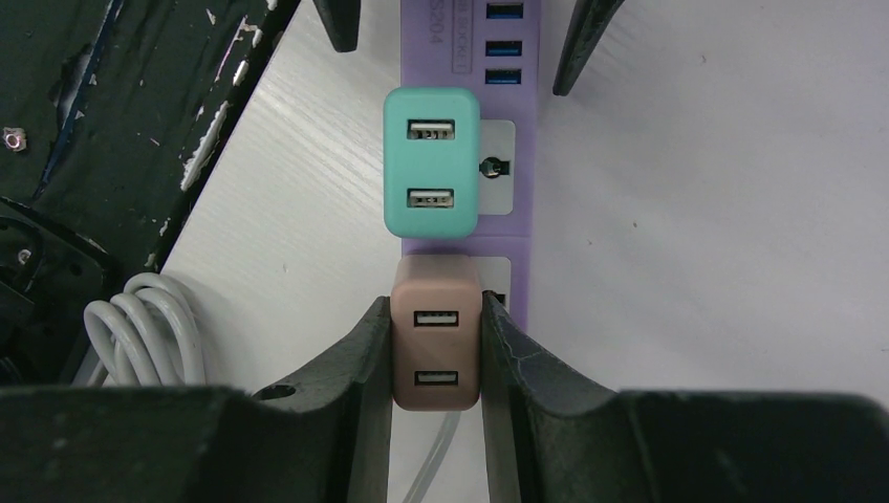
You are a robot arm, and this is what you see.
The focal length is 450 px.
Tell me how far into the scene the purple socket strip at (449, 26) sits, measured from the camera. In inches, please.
6.2 in
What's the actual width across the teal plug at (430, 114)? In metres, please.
0.025 m
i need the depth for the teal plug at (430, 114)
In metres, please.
0.118 m
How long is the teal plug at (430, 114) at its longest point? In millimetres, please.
39 mm
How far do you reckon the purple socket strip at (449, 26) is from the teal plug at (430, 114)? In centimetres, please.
5.9 cm
